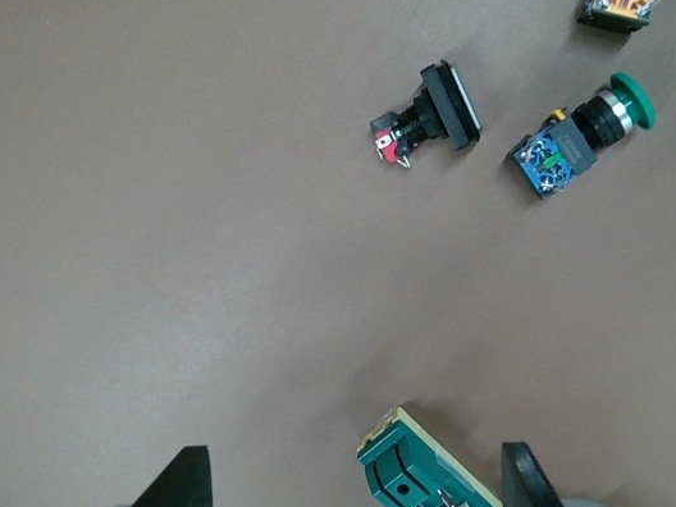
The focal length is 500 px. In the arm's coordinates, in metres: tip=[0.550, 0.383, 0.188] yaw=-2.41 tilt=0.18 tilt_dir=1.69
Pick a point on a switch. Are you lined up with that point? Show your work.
Switch: pixel (432, 488)
Spot straight below the gripper: (400, 286)
Offset right in the image ≈ 0.025 m
Offset up in the image ≈ -0.130 m
Image right, in the arm's axes = (cos(yaw), sin(yaw)) = (cos(-2.41), sin(-2.41)) = (-0.744, -0.668)
Image up, in the arm's axes = (-sin(yaw), cos(yaw)) = (0.668, -0.744)
Move = offset right × image right + offset up × image up = 0.025 × (-0.744, -0.668) + (-0.130) × (0.668, -0.744) = (-0.105, 0.080) m
Goal = tip + move = (0.550, 0.383) + (-0.105, 0.080) = (0.445, 0.463) m
Distance to move = √((-0.105)² + 0.080²) = 0.132 m
Lined up (within 0.02 m)? 0.132 ≥ 0.02, so no
